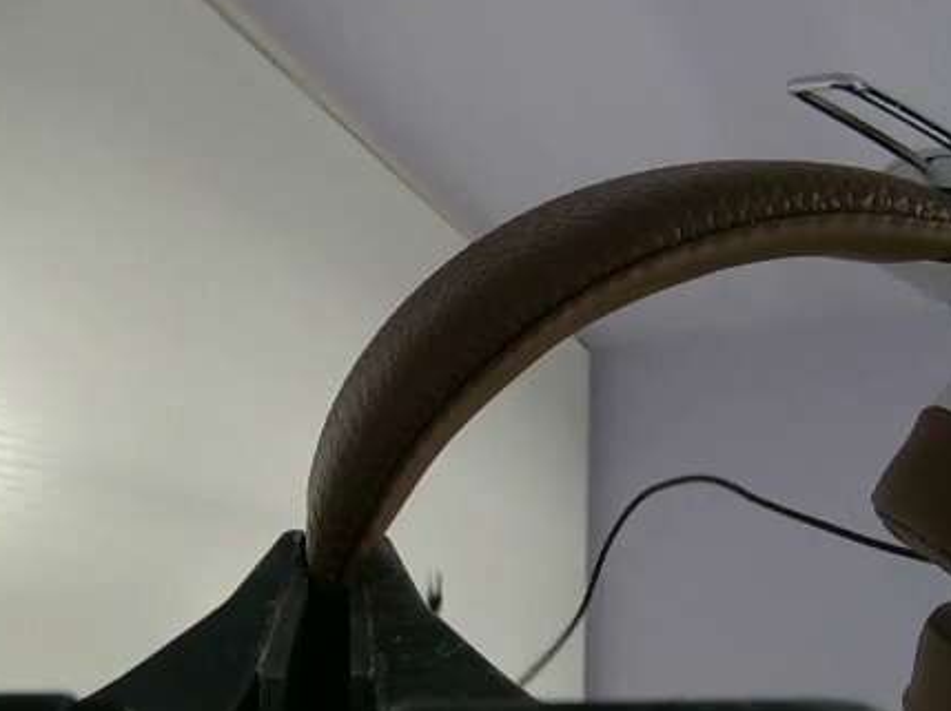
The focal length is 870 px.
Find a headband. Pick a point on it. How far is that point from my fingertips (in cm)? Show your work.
Where the fingertips would meet: pixel (333, 547), depth ≈ 14.9 cm
Headband: pixel (539, 275), depth ≈ 11.1 cm
Ahead = object depth - fingertip depth = 11.1 - 14.9 = -3.8 cm
Right of the fingertips ≈ 2.8 cm
Down from the fingertips ≈ -3.9 cm
Total distance = sqrt(ahead^2 + right^2 + down^2) = sqrt((-3.8)^2 + 2.8^2 + (-3.9)^2) = 6.1 cm
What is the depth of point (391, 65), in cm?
54.9
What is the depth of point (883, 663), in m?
0.788
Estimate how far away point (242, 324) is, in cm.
49.3
